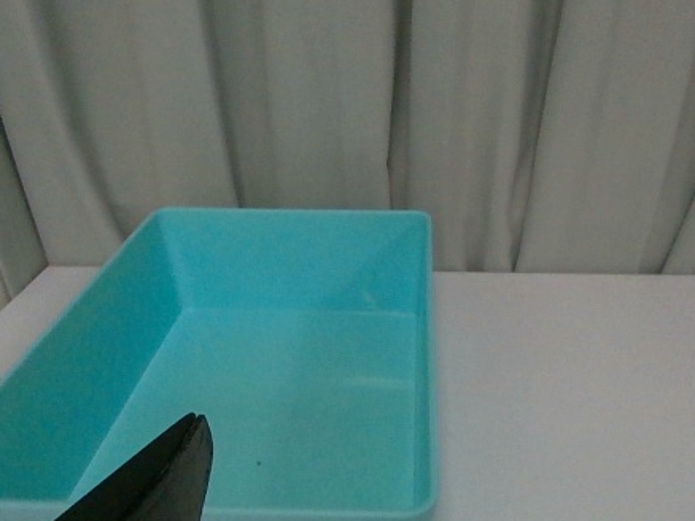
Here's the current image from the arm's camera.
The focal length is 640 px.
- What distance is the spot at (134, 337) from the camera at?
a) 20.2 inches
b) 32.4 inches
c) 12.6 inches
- a
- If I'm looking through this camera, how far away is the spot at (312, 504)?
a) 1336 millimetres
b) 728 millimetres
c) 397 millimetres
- c
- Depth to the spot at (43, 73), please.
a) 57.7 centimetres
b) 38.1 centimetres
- a
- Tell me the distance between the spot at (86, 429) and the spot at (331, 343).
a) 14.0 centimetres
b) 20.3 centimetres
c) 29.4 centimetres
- b
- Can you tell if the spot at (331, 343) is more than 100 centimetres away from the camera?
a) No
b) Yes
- a
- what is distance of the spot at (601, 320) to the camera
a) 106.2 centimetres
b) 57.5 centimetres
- b
